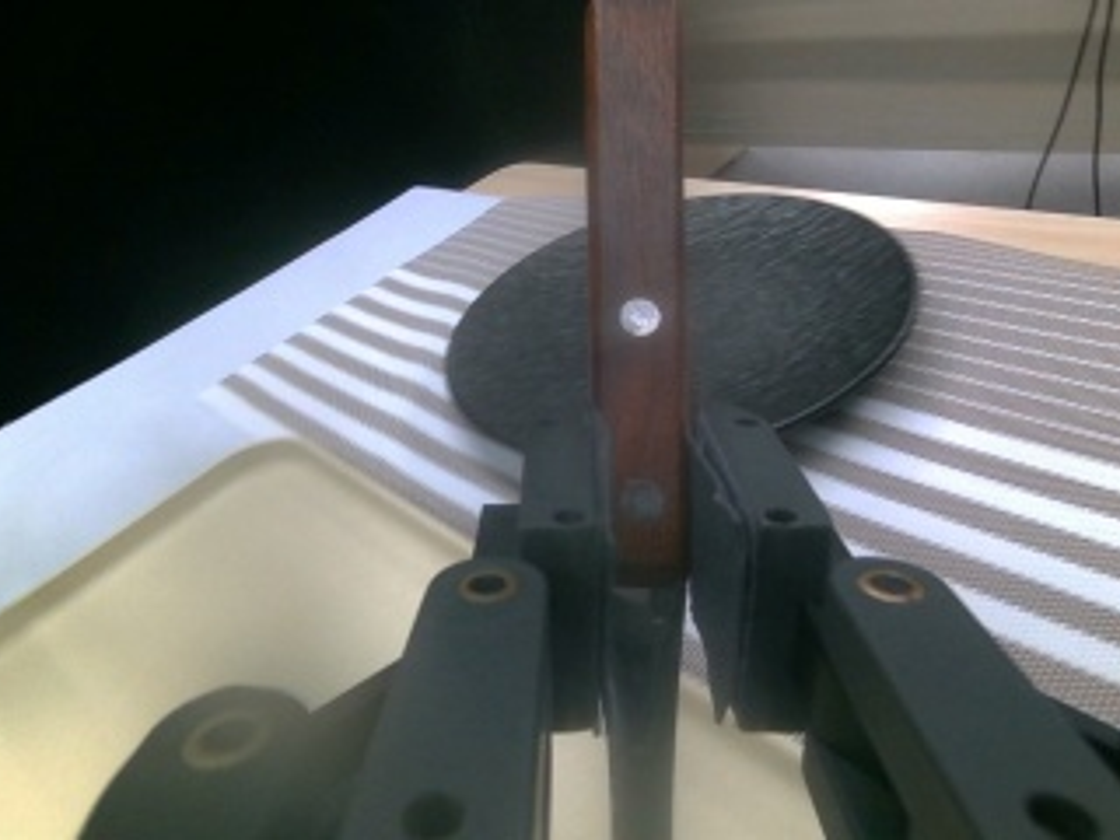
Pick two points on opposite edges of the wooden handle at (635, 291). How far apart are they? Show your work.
True span: about 1.0 cm
Edge pixels: (593, 293), (681, 290)
Span in the image = sqrt((681 - 593)^2 + (293 - 290)^2) = 88 px
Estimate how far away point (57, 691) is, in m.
0.27
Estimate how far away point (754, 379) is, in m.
0.30
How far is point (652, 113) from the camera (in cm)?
9.7
